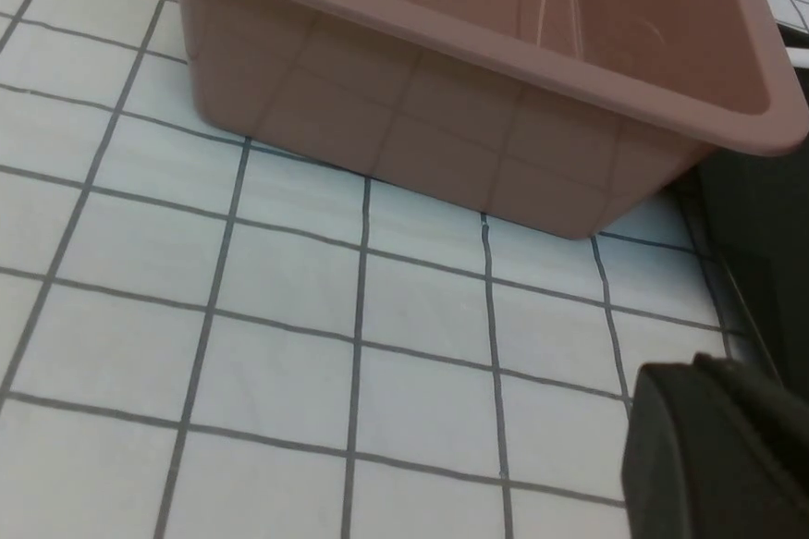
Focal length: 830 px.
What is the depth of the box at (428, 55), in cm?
29.0
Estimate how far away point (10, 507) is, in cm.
20.1
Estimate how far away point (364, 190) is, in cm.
31.5
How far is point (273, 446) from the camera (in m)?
0.232
